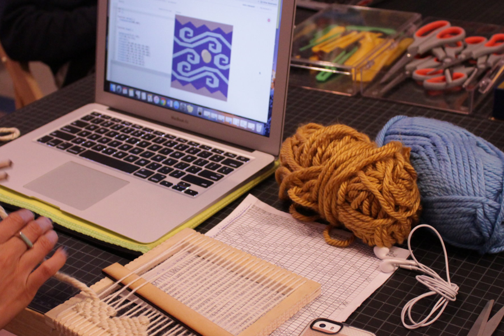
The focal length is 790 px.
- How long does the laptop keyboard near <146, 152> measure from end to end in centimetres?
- 28.9 cm.
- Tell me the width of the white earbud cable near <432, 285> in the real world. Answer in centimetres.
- 4.9 cm.
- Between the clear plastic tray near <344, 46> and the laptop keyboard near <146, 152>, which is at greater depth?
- The clear plastic tray.
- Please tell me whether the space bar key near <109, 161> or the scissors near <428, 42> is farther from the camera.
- The scissors.
